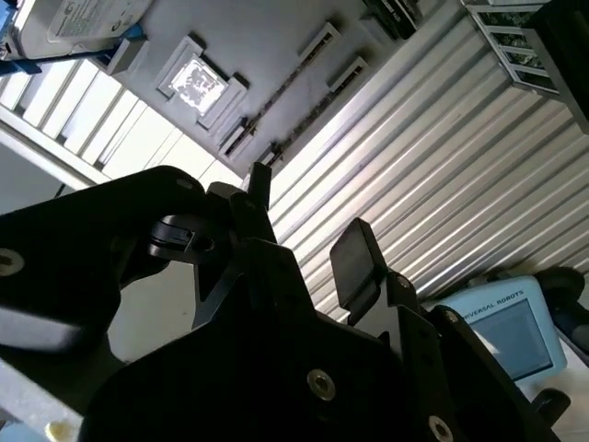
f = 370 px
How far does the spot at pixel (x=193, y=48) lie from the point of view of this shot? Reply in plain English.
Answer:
Close to 29.9 centimetres.
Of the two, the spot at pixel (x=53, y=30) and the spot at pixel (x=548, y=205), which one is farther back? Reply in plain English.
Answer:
The spot at pixel (x=548, y=205) sits farther back.
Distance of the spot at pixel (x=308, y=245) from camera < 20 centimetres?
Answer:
No.
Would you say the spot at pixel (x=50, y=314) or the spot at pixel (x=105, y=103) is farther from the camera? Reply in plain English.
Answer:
The spot at pixel (x=105, y=103).
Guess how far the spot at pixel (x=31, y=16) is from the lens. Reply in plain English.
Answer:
Looks like 17.2 centimetres.
